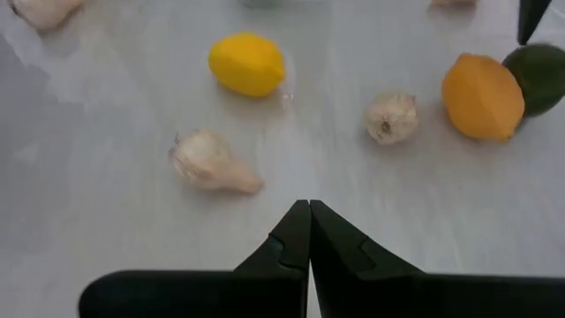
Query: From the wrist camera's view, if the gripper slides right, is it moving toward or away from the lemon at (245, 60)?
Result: away from
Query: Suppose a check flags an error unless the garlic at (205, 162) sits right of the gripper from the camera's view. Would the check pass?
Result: no
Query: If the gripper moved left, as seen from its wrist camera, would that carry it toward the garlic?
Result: yes
